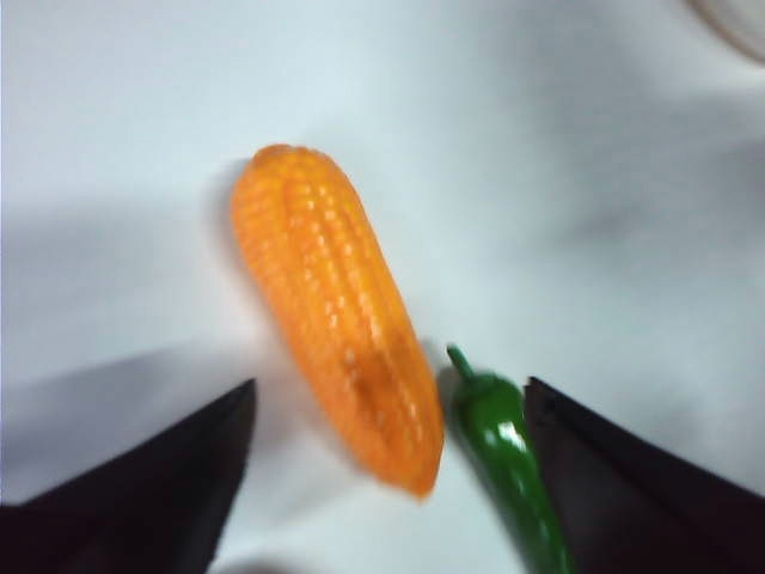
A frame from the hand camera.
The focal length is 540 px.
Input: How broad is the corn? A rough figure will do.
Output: 5 cm, roughly.
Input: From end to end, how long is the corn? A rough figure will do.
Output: Around 14 cm long.
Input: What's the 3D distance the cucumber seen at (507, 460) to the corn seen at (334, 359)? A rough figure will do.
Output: Straight line: 8 cm.
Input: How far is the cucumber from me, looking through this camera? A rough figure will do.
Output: Close to 21 cm.
